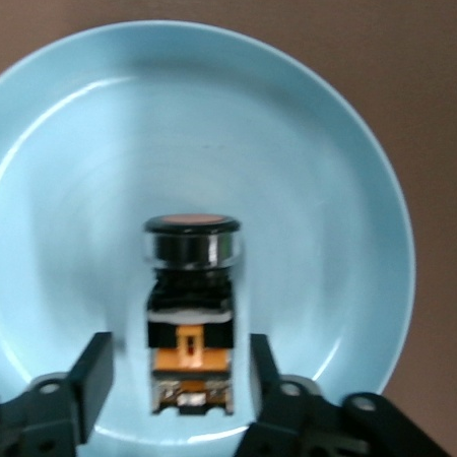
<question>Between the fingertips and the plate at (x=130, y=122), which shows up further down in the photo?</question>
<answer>the fingertips</answer>
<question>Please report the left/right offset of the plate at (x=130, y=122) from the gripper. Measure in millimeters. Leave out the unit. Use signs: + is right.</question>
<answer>-17</answer>
